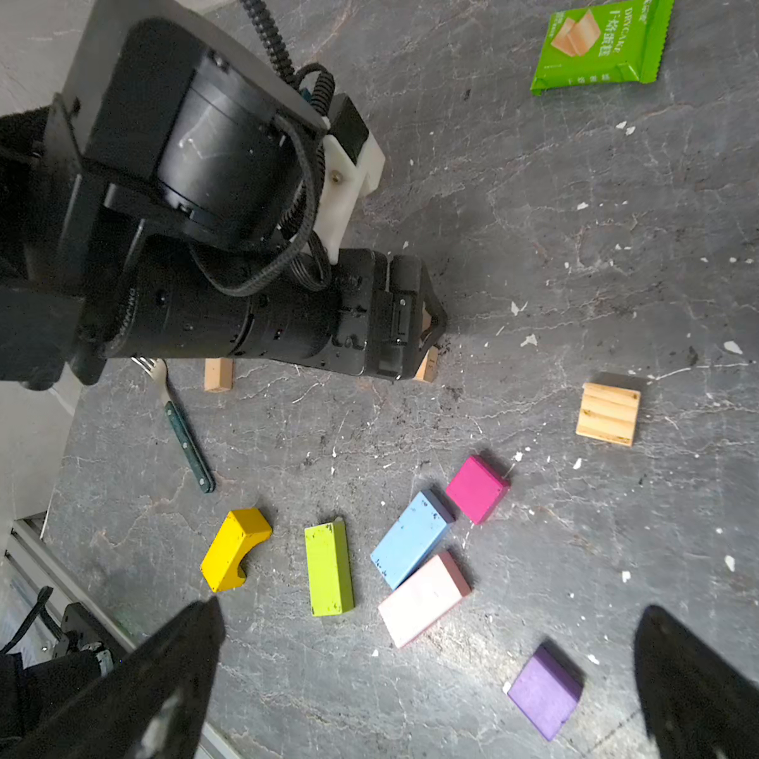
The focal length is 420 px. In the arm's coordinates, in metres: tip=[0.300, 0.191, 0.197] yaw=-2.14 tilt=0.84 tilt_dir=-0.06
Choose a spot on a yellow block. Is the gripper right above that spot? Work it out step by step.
Yellow block: pixel (243, 530)
Spot straight below the gripper: (570, 537)
Offset right in the image ≈ -0.255 m
Offset up in the image ≈ -0.003 m
Image right, in the arm's axes = (cos(yaw), sin(yaw)) = (cos(-2.14), sin(-2.14)) = (-0.539, -0.842)
Image up, in the arm's axes = (-sin(yaw), cos(yaw)) = (0.842, -0.539)
Move = offset right × image right + offset up × image up = -0.255 × (-0.539, -0.842) + (-0.003) × (0.842, -0.539) = (0.135, 0.216) m
Target = tip + move = (0.300, 0.191) + (0.135, 0.216) = (0.435, 0.407) m
Length of the move = √(0.135² + 0.216²) = 0.255 m
Lined up (within 0.02 m)? 0.255 ≥ 0.02, so no
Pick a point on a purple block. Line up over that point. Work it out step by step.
Purple block: pixel (547, 691)
Spot straight below the gripper: (570, 537)
Offset right in the image ≈ -0.016 m
Offset up in the image ≈ -0.075 m
Image right, in the arm's axes = (cos(yaw), sin(yaw)) = (cos(-2.14), sin(-2.14)) = (-0.539, -0.842)
Image up, in the arm's axes = (-sin(yaw), cos(yaw)) = (0.842, -0.539)
Move = offset right × image right + offset up × image up = -0.016 × (-0.539, -0.842) + (-0.075) × (0.842, -0.539) = (-0.055, 0.054) m
Target = tip + move = (0.300, 0.191) + (-0.055, 0.054) = (0.245, 0.245) m
Length of the move = √((-0.055)² + 0.054²) = 0.077 m
Lined up already (within 0.02 m)? 0.077 ≥ 0.02, so no
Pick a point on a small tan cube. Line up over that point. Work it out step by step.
Small tan cube: pixel (610, 404)
Spot straight below the gripper: (570, 537)
Offset right in the image ≈ 0.031 m
Offset up in the image ≈ 0.070 m
Image right, in the arm's axes = (cos(yaw), sin(yaw)) = (cos(-2.14), sin(-2.14)) = (-0.539, -0.842)
Image up, in the arm's axes = (-sin(yaw), cos(yaw)) = (0.842, -0.539)
Move = offset right × image right + offset up × image up = 0.031 × (-0.539, -0.842) + 0.070 × (0.842, -0.539) = (0.042, -0.064) m
Target = tip + move = (0.300, 0.191) + (0.042, -0.064) = (0.342, 0.127) m
Length of the move = √(0.042² + (-0.064)²) = 0.077 m
Lined up already (within 0.02 m)? 0.077 ≥ 0.02, so no
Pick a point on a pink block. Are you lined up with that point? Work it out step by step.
Pink block: pixel (433, 591)
Spot straight below the gripper: (570, 537)
Offset right in the image ≈ -0.086 m
Offset up in the image ≈ -0.033 m
Image right, in the arm's axes = (cos(yaw), sin(yaw)) = (cos(-2.14), sin(-2.14)) = (-0.539, -0.842)
Image up, in the arm's axes = (-sin(yaw), cos(yaw)) = (0.842, -0.539)
Move = offset right × image right + offset up × image up = -0.086 × (-0.539, -0.842) + (-0.033) × (0.842, -0.539) = (0.019, 0.090) m
Target = tip + move = (0.300, 0.191) + (0.019, 0.090) = (0.319, 0.281) m
Length of the move = √(0.019² + 0.090²) = 0.092 m
Lined up (within 0.02 m)? 0.092 ≥ 0.02, so no
